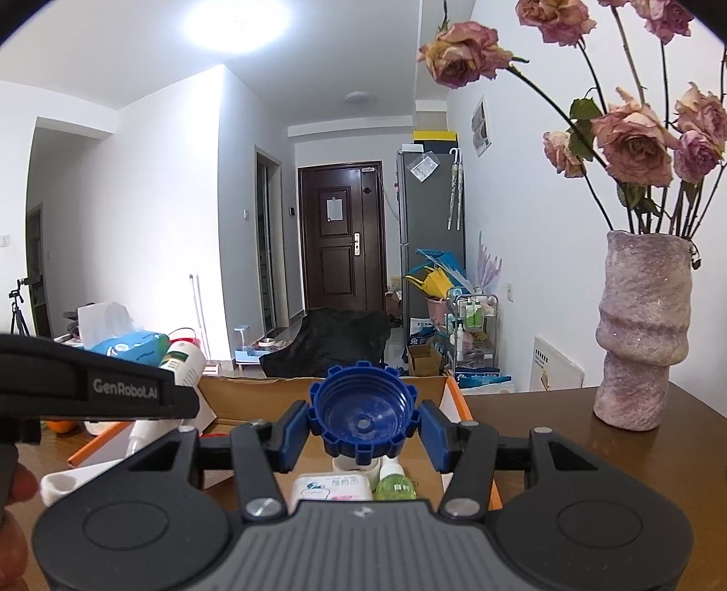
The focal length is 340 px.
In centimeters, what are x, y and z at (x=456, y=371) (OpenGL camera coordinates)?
(51.7, -24.7, -187.5)

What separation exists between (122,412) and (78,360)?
0.024 metres

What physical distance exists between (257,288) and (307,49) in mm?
2369

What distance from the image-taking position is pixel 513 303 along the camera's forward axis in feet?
5.161

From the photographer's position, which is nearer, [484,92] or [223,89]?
[484,92]

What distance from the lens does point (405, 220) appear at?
2765 millimetres

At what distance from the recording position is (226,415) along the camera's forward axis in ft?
1.319

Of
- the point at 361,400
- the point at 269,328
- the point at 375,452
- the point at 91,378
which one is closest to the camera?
the point at 91,378

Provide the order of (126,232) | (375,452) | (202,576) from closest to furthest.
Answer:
1. (202,576)
2. (375,452)
3. (126,232)

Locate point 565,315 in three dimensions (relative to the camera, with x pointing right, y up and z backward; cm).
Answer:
(69.2, 4.2, -102.5)

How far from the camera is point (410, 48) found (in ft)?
6.992

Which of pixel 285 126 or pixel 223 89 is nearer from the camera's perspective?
pixel 223 89

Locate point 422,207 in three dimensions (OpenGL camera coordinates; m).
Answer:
(0.484, 1.021, -2.716)

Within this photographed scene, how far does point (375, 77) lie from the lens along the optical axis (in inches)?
106.54

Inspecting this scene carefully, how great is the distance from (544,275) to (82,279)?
3976 millimetres

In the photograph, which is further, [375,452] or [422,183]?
[422,183]

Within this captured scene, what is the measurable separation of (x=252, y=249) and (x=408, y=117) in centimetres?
264.7

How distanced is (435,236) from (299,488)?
9.081 ft

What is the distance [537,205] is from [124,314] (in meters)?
1.402

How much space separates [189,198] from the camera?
2367mm

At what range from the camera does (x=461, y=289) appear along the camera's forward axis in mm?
2137

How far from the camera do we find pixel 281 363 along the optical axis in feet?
5.041

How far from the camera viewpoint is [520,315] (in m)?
1.475
